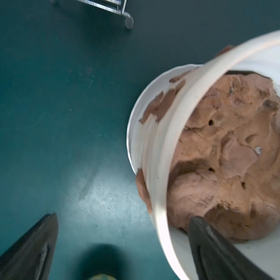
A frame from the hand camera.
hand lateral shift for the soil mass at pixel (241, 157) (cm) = right 11.9
